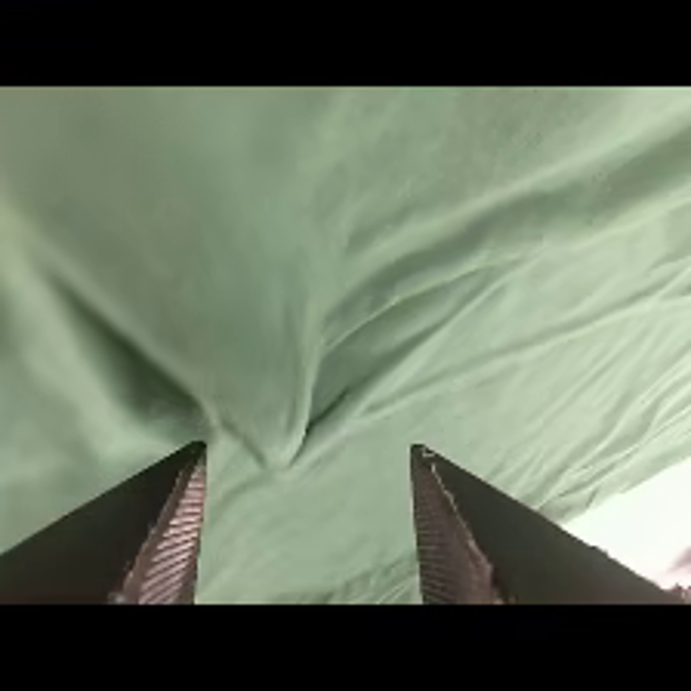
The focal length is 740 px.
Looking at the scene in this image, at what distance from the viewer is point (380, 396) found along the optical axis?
25.9 centimetres

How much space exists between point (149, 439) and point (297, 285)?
0.059 metres

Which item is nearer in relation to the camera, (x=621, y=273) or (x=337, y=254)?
(x=337, y=254)

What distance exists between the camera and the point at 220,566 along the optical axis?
0.893 ft

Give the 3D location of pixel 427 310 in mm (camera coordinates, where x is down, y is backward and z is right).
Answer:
(-15, -239, 34)

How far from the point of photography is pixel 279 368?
21.4cm

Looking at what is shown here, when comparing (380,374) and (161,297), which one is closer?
(161,297)

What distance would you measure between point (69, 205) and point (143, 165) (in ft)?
0.056

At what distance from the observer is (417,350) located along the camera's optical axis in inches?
9.98

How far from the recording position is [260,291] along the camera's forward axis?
19.1 centimetres

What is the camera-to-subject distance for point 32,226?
148 mm

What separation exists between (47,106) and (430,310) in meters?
0.139

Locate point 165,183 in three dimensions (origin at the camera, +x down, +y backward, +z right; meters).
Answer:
(-0.037, -0.158, -0.033)

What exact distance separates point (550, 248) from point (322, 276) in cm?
9.4

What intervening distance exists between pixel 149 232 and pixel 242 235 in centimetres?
2.4

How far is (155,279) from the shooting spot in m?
0.172

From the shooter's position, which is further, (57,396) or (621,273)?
(621,273)

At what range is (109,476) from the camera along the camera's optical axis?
20.7 centimetres

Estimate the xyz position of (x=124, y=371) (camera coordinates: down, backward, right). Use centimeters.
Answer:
(0.4, -18.5, -4.9)

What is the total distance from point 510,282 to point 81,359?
0.147 meters

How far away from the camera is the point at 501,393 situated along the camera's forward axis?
12.08 inches
